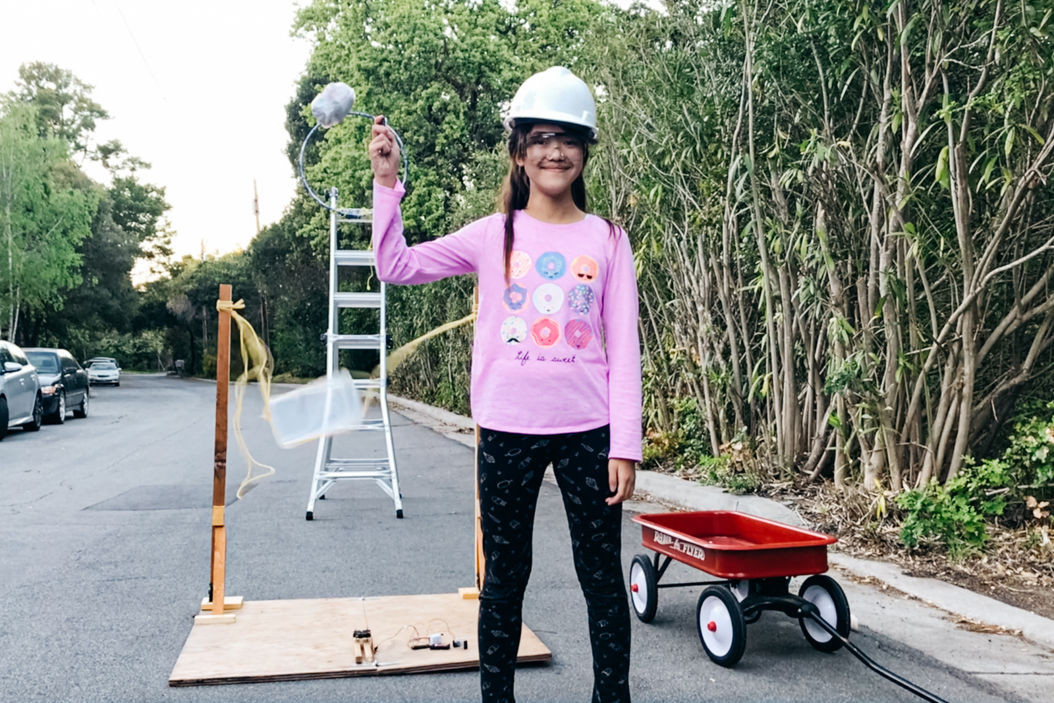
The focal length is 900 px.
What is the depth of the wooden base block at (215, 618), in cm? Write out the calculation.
Opposite edges: (194, 619), (235, 617)
True span ≈ 18.5 cm
Span in the image = √((235 - 194)² + (619 - 617)²) = 41 px
Distance = focal length · true span / span in the image = 900 · 18.5 / 41 = 406.1 cm
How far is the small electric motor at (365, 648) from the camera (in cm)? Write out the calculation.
Opposite edges: (363, 629), (366, 664)
True span ≈ 14.0 cm
Span in the image = √((366 - 363)² + (664 - 629)²) = 35 px
Distance = focal length · true span / span in the image = 900 · 14.0 / 35 = 360.0 cm
